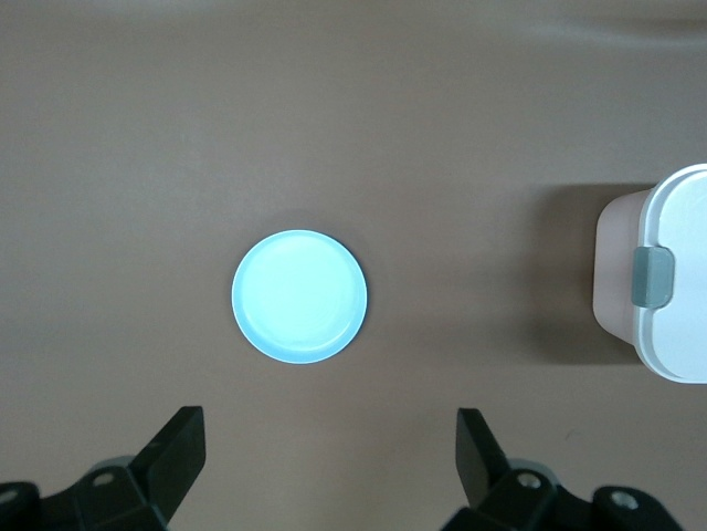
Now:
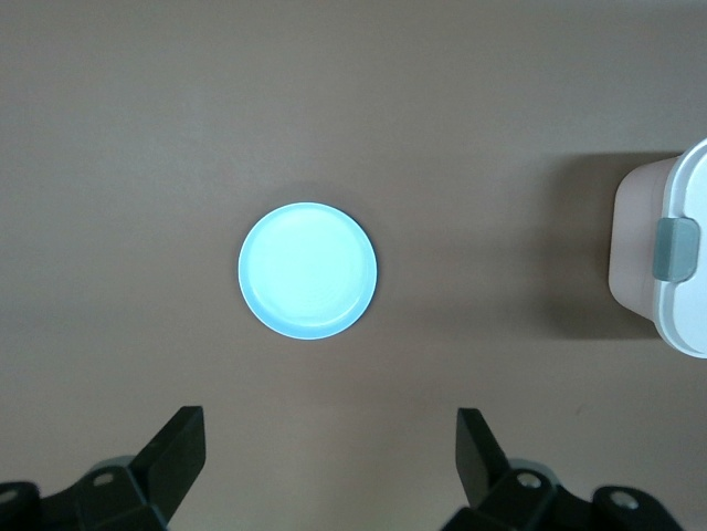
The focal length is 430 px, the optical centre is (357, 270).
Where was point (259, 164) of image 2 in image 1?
[253, 192]
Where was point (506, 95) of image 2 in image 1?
[490, 129]
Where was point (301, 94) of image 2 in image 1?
[295, 127]
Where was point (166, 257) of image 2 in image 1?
[161, 282]
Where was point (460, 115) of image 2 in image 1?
[447, 148]
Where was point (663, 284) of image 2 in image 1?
[641, 311]
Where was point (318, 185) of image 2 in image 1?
[311, 213]
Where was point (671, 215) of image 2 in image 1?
[646, 244]
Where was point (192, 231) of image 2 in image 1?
[188, 257]
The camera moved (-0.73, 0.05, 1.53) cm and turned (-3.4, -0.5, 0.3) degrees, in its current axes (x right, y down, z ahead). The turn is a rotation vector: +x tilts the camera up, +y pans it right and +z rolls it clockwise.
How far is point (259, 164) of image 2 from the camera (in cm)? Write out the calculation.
Match in image 1: (253, 192)
Lens distortion: small
Corrected for the turn = (253, 192) rotated by (3.4, 0.5, -0.3) degrees = (255, 166)
Shift in x = 255 − 259 = -4 px, too small to triangulate
Depth ≈ 56.7 cm
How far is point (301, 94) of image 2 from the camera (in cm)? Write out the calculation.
Match in image 1: (295, 127)
Lens distortion: small
Corrected for the turn = (295, 127) rotated by (3.4, 0.5, -0.3) degrees = (297, 99)
Shift in y = 99 − 94 = 5 px, too small to triangulate
Depth ≈ 55.4 cm
